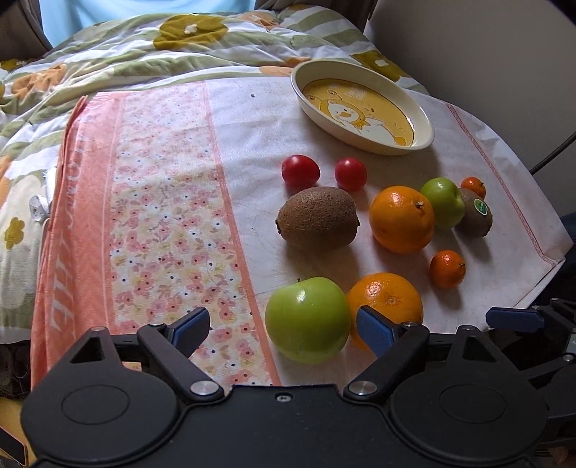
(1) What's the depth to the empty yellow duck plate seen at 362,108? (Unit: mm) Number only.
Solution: 320
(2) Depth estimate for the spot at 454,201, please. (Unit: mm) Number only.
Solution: 220
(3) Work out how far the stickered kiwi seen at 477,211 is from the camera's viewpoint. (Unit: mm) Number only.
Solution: 239
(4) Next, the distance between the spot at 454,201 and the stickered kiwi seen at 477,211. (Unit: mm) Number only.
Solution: 53
